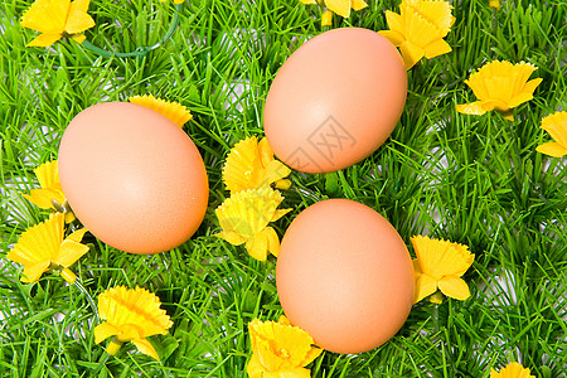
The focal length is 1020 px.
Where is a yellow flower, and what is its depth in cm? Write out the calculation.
Position in the image: (500, 88)
Opposite edges: (456, 107), (536, 68)
Size in the image = √((536 - 456)² + (107 - 68)²) = 89 px
Physical size ≈ 3.2 cm
Distance = focal length × physical size / size in the image = 1020 × 3.2 / 89 = 36.7 cm
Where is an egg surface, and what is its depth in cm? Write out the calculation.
Position in the image: (132, 177)
Opposite edges: (76, 116), (189, 237)
Size in the image = √((189 - 76)² + (237 - 116)²) = 166 px
Physical size ≈ 5.5 cm
Distance = focal length × physical size / size in the image = 1020 × 5.5 / 166 = 33.8 cm
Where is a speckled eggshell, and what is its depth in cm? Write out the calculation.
Position in the image: (344, 276)
Opposite edges: (318, 203), (372, 348)
Size in the image = √((372 - 318)² + (348 - 203)²) = 155 px
Physical size ≈ 5.0 cm
Distance = focal length × physical size / size in the image = 1020 × 5.0 / 155 = 32.9 cm
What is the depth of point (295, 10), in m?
0.400
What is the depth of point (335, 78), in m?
0.345
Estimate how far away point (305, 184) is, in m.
0.377
